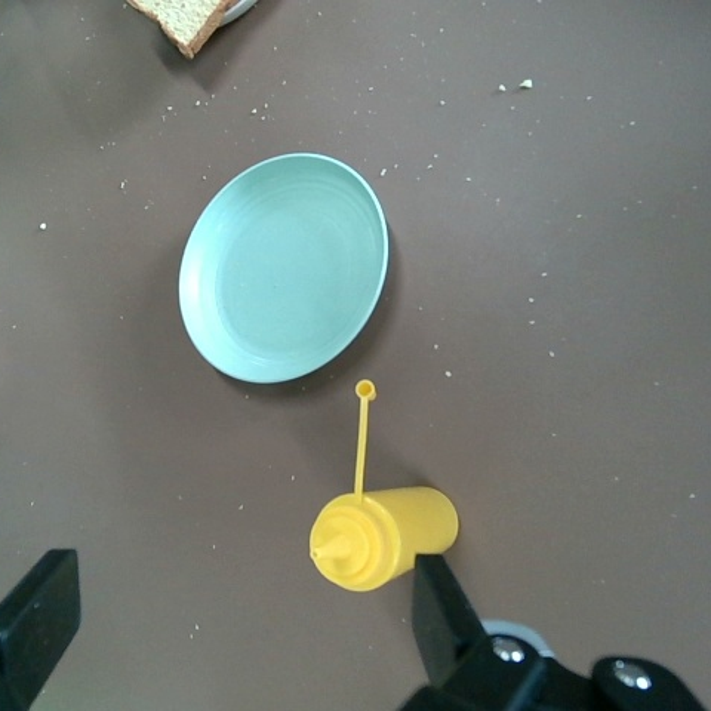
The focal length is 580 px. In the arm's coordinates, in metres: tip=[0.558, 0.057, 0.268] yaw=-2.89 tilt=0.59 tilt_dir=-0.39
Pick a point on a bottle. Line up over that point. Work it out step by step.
Bottle: pixel (382, 538)
Going straight down, the gripper lands at: (405, 529)
Offset right in the image ≈ -0.005 m
Offset up in the image ≈ -0.002 m
Image right, in the arm's axes = (cos(yaw), sin(yaw)) = (cos(-2.89), sin(-2.89)) = (-0.969, -0.249)
Image up, in the arm's axes = (-sin(yaw), cos(yaw)) = (0.249, -0.969)
Move = offset right × image right + offset up × image up = -0.005 × (-0.969, -0.249) + (-0.002) × (0.249, -0.969) = (0.004, 0.003) m
New position = tip + move = (0.558, 0.057) + (0.004, 0.003) = (0.562, 0.060) m
Distance to move = √(0.004² + 0.003²) = 0.005 m
Already lined up (within 0.02 m)? 0.005 < 0.02, so yes
